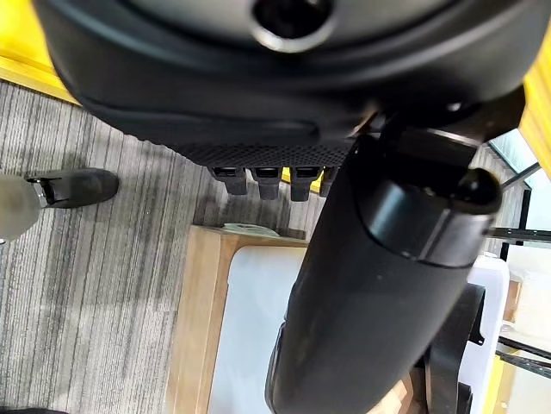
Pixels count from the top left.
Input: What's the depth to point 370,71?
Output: 4.4 centimeters.
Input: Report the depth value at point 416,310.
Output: 6.8 centimeters.
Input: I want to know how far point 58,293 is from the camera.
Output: 50.2 centimeters.
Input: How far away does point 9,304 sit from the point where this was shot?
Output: 46.2 centimeters.
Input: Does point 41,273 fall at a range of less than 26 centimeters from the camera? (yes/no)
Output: No.
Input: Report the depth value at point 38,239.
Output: 47.6 centimeters.
